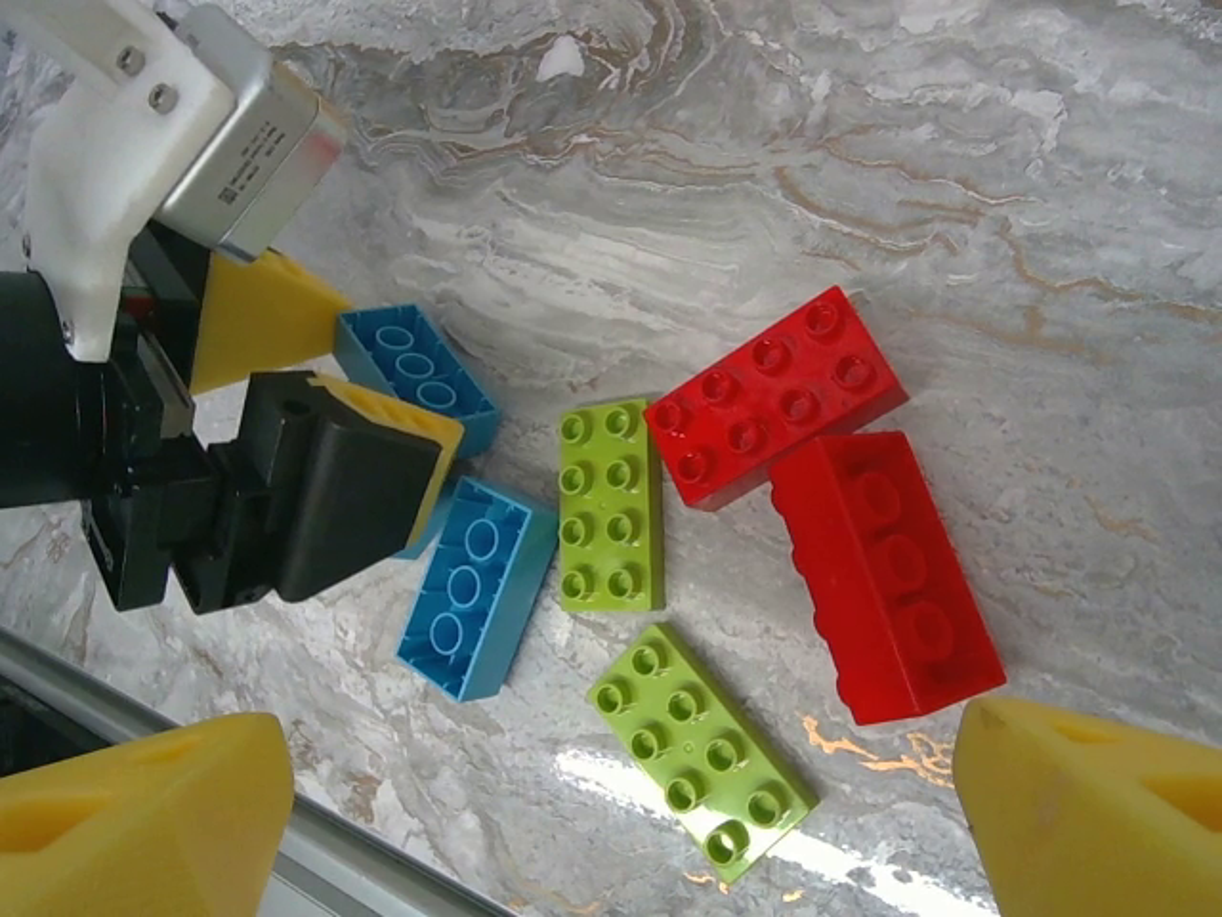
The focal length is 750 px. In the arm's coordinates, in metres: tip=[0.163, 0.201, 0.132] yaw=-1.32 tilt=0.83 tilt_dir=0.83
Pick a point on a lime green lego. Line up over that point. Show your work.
Lime green lego: pixel (736, 797)
Going straight down, the gripper lands at: (829, 687)
Offset right in the picture ≈ -0.031 m
Offset up in the picture ≈ -0.030 m
Picture right, in the arm's axes = (cos(yaw), sin(yaw)) = (cos(-1.32), sin(-1.32)) = (0.248, -0.969)
Picture up, in the arm's axes = (-sin(yaw), cos(yaw)) = (0.969, 0.248)
Move = offset right × picture right + offset up × picture up = -0.031 × (0.248, -0.969) + (-0.030) × (0.969, 0.248) = (-0.037, 0.023) m
Target = tip + move = (0.163, 0.201) + (-0.037, 0.023) = (0.126, 0.224) m
Length of the move = √((-0.037)² + 0.023²) = 0.044 m
Already lined up (within 0.02 m)? 0.044 ≥ 0.02, so no
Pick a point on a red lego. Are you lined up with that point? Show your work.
Red lego: pixel (898, 616)
Going straight down, the gripper lands at: (829, 687)
Offset right in the picture ≈ 0.017 m
Offset up in the picture ≈ 0.015 m
Picture right, in the arm's axes = (cos(yaw), sin(yaw)) = (cos(-1.32), sin(-1.32)) = (0.248, -0.969)
Picture up, in the arm's axes = (-sin(yaw), cos(yaw)) = (0.969, 0.248)
Move = offset right × picture right + offset up × picture up = 0.017 × (0.248, -0.969) + 0.015 × (0.969, 0.248) = (0.019, -0.013) m
Target = tip + move = (0.163, 0.201) + (0.019, -0.013) = (0.182, 0.188) m
Length of the move = √(0.019² + (-0.013)²) = 0.023 m
Lined up (within 0.02 m)? 0.023 ≥ 0.02, so no
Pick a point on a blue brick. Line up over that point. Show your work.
Blue brick: pixel (485, 574)
Going straight down, the gripper lands at: (829, 687)
Offset right in the picture ≈ -0.106 m
Offset up in the picture ≈ 0.031 m
Picture right, in the arm's axes = (cos(yaw), sin(yaw)) = (cos(-1.32), sin(-1.32)) = (0.248, -0.969)
Picture up, in the arm's axes = (-sin(yaw), cos(yaw)) = (0.969, 0.248)
Move = offset right × picture right + offset up × picture up = -0.106 × (0.248, -0.969) + 0.031 × (0.969, 0.248) = (0.004, 0.110) m
Target = tip + move = (0.163, 0.201) + (0.004, 0.110) = (0.167, 0.311) m
Length of the move = √(0.004² + 0.110²) = 0.110 m
Already lined up (within 0.02 m)? 0.110 ≥ 0.02, so no
